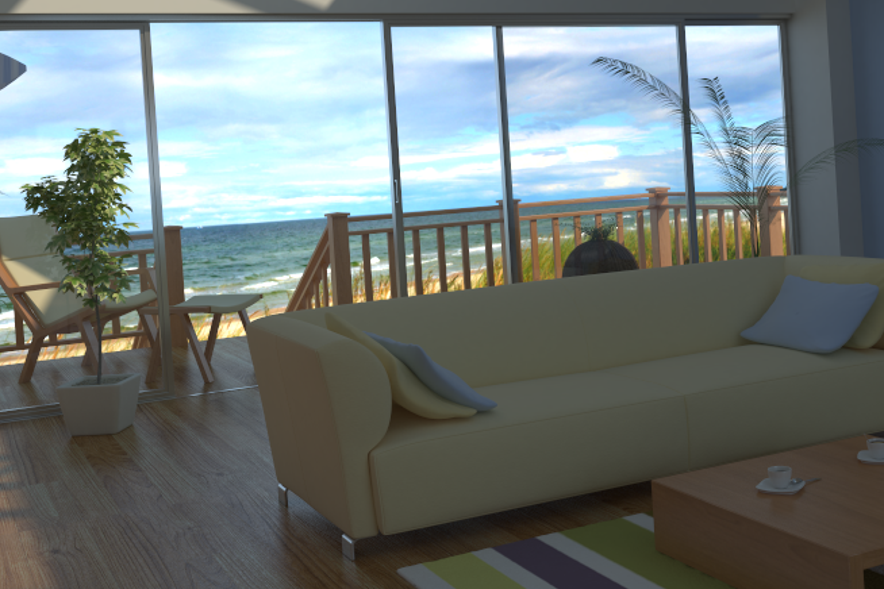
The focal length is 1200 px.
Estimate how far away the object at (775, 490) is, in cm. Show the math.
Endpoints: (756, 485), (805, 485)
True size ≈ 13.2 cm
Size in pixels = 805 - 756 = 49 px
Distance from the camera = focal length × true size / size in pixels = 1200 × 13.2 / 49 = 323.3 cm
